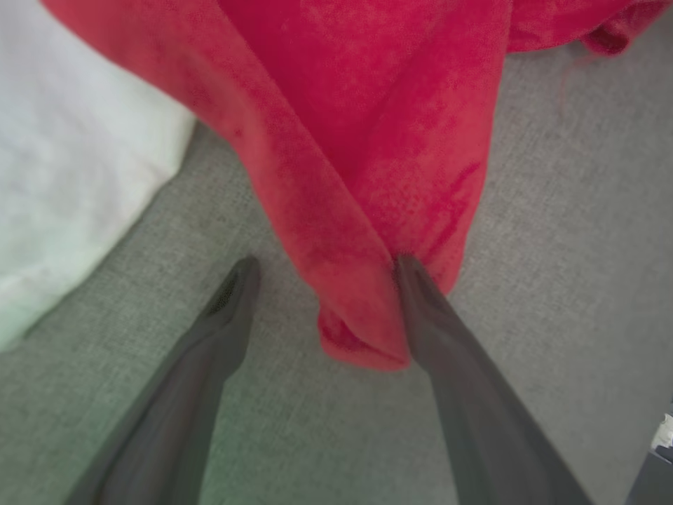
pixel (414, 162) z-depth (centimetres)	9.7
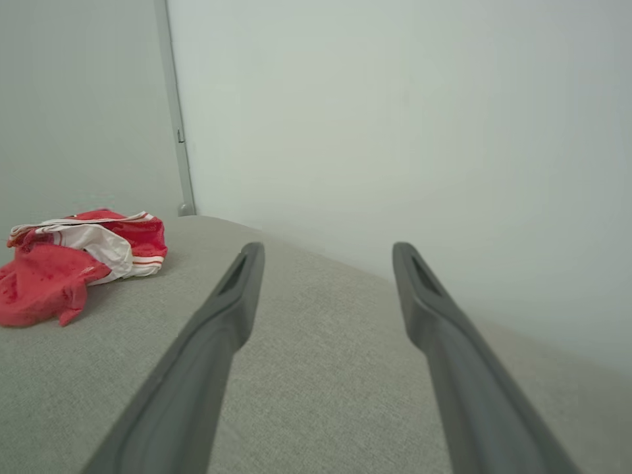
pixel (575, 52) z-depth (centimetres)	39.4
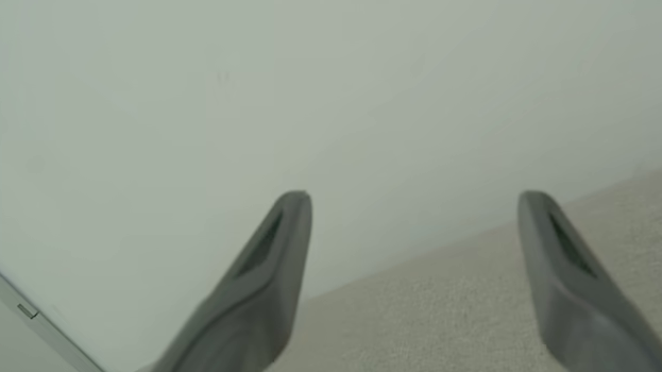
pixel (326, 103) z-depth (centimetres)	65.7
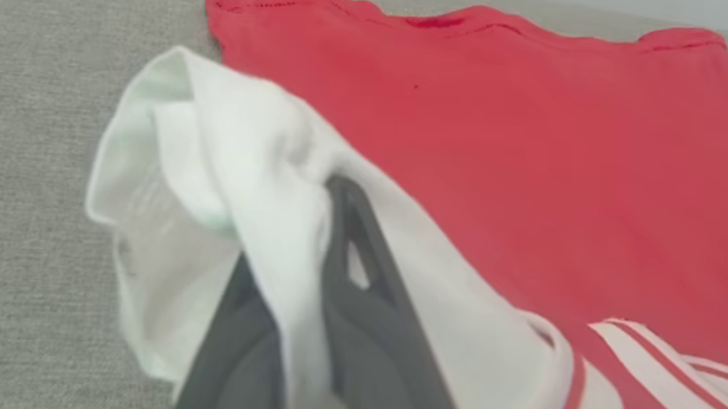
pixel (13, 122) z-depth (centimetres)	25.6
